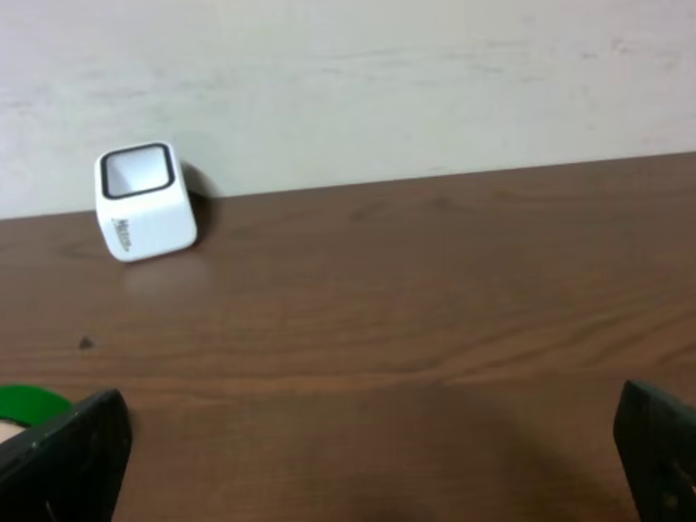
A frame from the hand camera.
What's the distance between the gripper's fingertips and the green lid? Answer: Straight-line range from the fingertips to the green lid: 0.240 m.
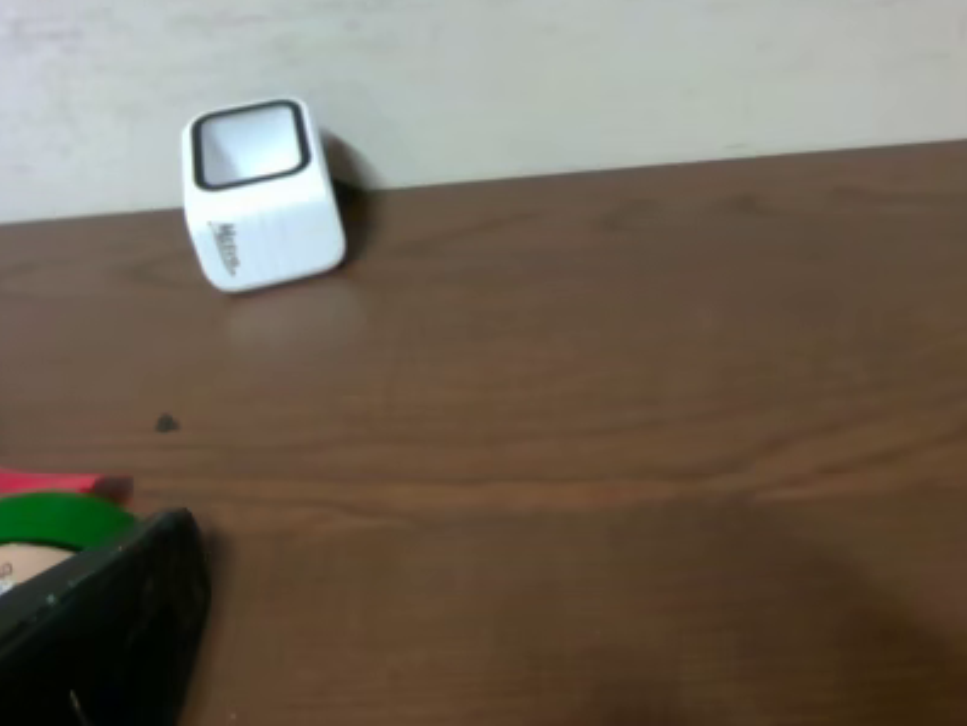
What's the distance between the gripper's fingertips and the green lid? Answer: Straight-line range from the fingertips to the green lid: 0.233 m.
